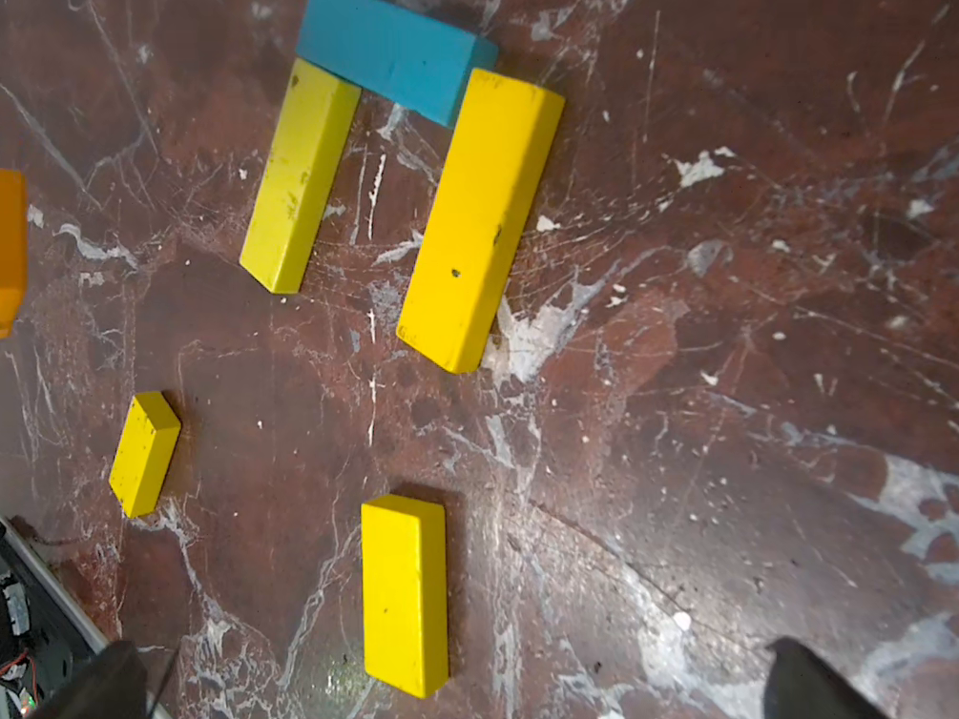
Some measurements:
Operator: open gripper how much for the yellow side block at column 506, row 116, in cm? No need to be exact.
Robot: roughly 3 centimetres
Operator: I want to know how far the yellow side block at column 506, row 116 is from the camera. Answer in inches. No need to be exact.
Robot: roughly 8 inches
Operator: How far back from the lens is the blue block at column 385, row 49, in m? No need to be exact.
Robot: roughly 0.24 metres
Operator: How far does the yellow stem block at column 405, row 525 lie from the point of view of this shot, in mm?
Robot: roughly 233 millimetres
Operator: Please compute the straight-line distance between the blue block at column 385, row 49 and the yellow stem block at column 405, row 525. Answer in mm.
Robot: roughly 162 millimetres
